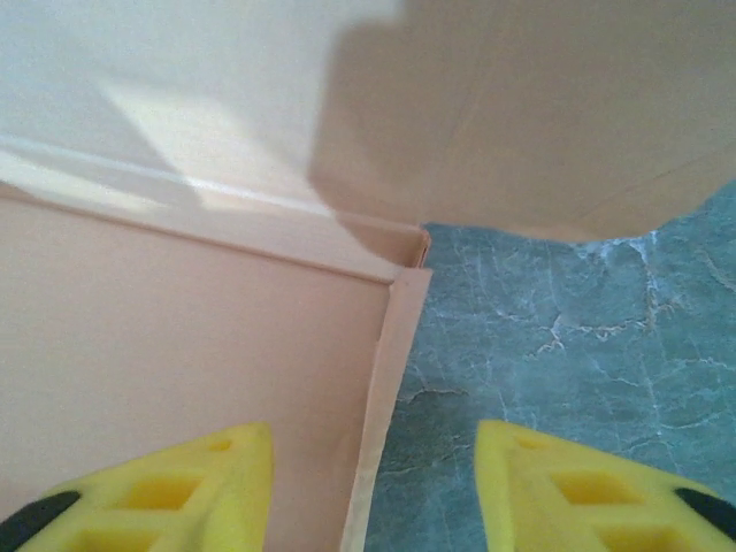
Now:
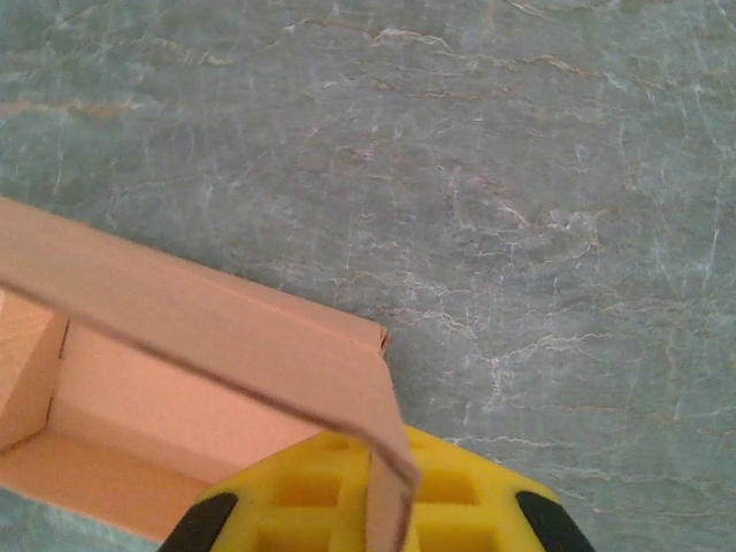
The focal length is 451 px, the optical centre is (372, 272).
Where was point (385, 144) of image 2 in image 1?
out of view
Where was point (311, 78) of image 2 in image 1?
out of view
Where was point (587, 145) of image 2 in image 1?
out of view
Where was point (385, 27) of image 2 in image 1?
out of view
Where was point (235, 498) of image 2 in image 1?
on the gripper
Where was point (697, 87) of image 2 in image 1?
out of view
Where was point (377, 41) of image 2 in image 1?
out of view
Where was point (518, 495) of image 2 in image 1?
on the gripper
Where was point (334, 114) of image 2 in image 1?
out of view
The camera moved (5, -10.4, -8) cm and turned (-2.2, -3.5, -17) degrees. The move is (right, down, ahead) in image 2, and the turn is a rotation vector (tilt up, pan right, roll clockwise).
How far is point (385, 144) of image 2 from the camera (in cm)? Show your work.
Same point in image 1: out of view, so can't triangulate
Estimated depth ≈ 23.5 cm
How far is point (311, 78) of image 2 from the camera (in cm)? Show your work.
Same point in image 1: out of view, so can't triangulate
Estimated depth ≈ 23.8 cm
